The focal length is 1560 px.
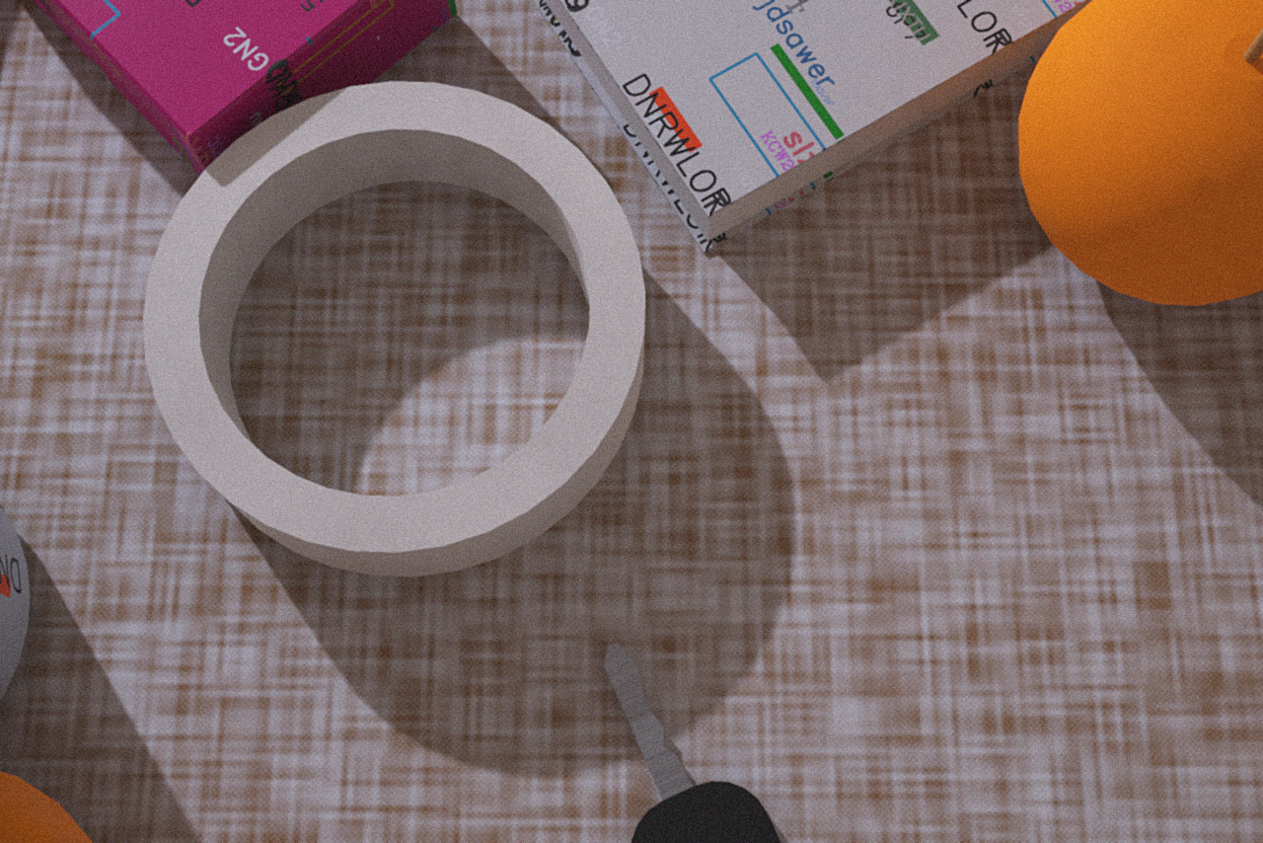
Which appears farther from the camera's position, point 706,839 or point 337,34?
point 337,34

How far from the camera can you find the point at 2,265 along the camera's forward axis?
0.330m

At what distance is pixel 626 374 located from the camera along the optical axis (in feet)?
0.977

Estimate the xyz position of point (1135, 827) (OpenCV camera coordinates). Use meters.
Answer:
(0.096, 0.078, 0.297)

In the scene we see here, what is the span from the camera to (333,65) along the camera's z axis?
32.4cm

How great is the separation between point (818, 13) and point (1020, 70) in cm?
5.1

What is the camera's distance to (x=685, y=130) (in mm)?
318

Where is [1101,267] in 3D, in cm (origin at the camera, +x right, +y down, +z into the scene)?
(9.1, -3.0, 30.0)

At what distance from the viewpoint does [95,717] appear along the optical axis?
30.3cm

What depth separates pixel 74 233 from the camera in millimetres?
332

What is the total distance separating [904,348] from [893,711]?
2.95 inches

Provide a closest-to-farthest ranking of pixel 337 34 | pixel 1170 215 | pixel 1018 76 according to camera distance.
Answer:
pixel 1170 215 → pixel 337 34 → pixel 1018 76

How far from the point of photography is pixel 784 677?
0.305 m

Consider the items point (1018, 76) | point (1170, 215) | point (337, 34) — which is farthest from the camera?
point (1018, 76)

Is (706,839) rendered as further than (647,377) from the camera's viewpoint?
No

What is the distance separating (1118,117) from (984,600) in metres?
0.097

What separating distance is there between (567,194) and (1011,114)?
103 mm

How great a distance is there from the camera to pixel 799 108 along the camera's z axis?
31.9cm

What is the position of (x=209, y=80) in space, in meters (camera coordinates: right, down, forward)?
(-0.084, -0.068, 0.309)

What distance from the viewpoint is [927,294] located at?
0.328 meters

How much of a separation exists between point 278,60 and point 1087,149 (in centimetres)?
15.8

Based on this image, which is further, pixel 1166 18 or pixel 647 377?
pixel 647 377

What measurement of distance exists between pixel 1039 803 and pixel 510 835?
102 millimetres
